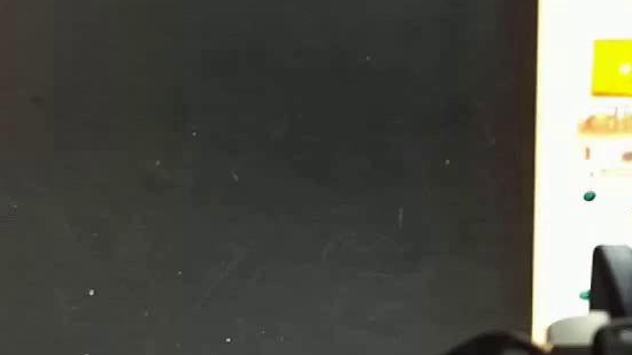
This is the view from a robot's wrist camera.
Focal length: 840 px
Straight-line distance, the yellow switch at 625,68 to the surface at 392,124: 0.089 metres.
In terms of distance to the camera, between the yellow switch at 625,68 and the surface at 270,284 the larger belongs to the surface at 270,284.
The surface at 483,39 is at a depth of 0.301 metres.
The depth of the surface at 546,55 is 0.283 metres.
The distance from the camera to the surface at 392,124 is 0.318 metres.
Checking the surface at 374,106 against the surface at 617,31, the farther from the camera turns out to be the surface at 374,106.
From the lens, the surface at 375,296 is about 0.349 metres away.
